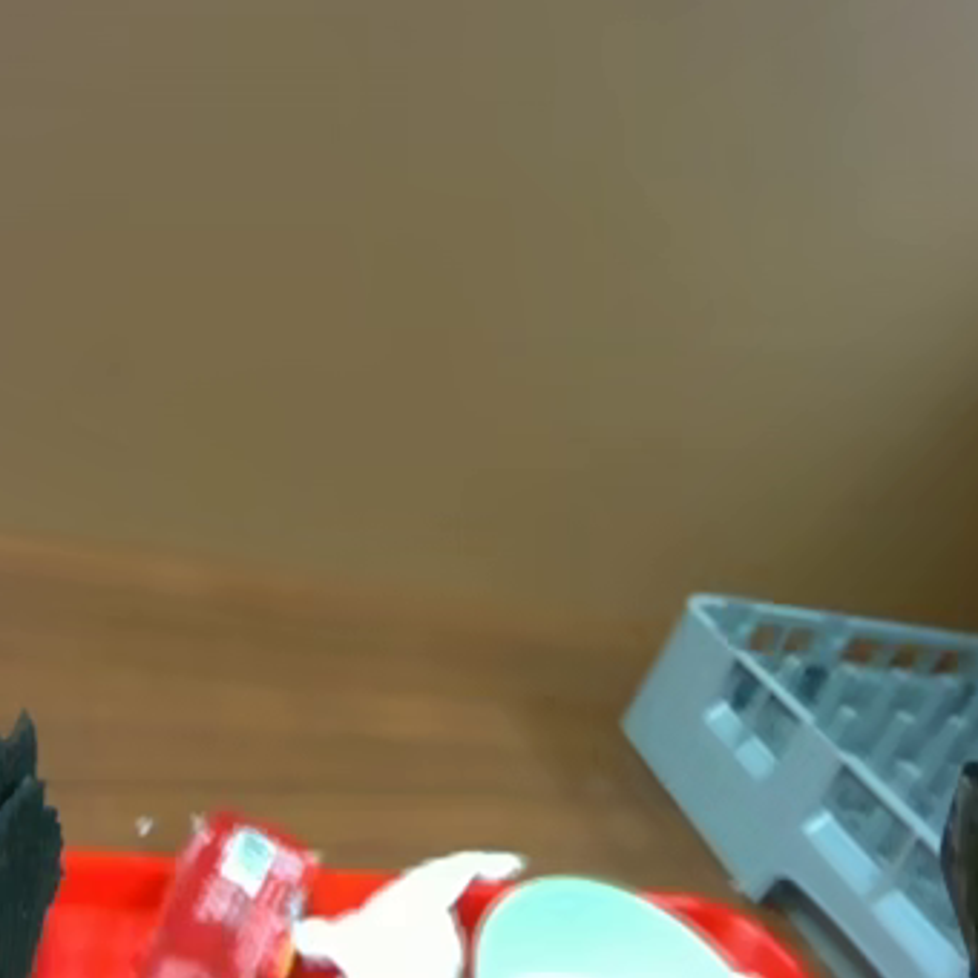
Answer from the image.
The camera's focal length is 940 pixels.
In the end effector's own frame, reaching the red serving tray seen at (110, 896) takes a move of 0.15 metres to the left, 0.23 metres down and 0.18 metres forward.
